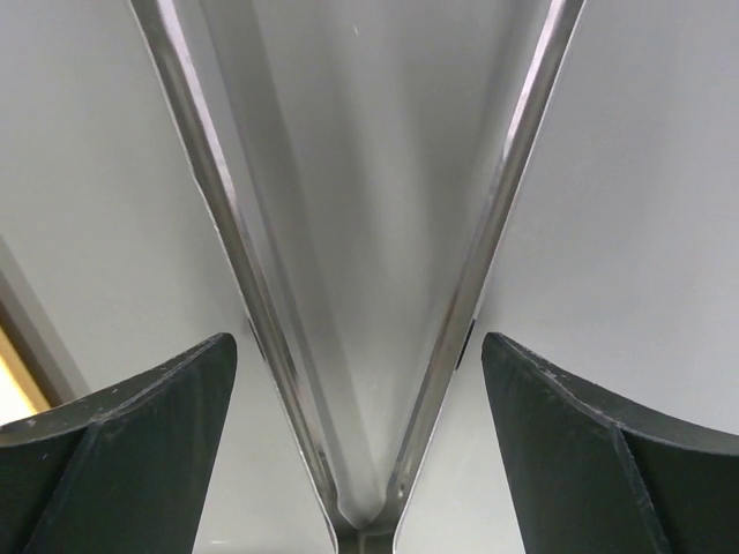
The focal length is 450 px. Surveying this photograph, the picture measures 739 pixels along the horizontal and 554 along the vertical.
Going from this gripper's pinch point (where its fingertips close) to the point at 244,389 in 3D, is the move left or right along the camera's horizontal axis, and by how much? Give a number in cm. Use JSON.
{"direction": "left", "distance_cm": 4.2}

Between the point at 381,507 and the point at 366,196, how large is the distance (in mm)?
125

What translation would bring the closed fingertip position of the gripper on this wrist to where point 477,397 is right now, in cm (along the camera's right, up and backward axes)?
(4.3, -2.2, -1.4)

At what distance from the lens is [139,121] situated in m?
0.132

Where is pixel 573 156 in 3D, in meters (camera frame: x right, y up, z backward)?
(0.061, 0.037, -0.134)

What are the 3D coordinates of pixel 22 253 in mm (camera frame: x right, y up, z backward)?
(-114, 9, -146)

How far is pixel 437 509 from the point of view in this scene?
0.182 metres

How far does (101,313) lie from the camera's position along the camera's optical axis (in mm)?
154

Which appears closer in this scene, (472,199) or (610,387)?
(472,199)

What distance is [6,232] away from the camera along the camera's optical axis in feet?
0.473

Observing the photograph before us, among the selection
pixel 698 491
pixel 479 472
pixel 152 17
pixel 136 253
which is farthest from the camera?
pixel 479 472

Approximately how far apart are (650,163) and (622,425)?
9.2 cm

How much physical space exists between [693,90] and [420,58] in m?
0.078

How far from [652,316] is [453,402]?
7.4cm

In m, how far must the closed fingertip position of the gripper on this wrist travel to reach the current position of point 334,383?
0.023

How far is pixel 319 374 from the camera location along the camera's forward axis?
0.161m

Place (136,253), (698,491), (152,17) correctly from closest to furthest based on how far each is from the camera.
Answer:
1. (698,491)
2. (152,17)
3. (136,253)

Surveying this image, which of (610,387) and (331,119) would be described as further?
(610,387)

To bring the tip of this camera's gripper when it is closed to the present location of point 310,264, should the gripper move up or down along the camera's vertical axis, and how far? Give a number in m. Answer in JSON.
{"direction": "up", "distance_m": 0.025}

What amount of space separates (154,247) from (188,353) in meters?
0.045

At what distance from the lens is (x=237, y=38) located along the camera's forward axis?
124 millimetres

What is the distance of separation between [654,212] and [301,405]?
0.440 feet

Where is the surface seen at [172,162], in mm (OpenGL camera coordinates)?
(-59, 36, -136)

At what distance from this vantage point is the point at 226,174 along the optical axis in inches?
5.39

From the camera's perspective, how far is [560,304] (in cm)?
15.0

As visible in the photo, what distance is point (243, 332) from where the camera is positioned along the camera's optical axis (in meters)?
0.155

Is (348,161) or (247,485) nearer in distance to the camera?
(348,161)
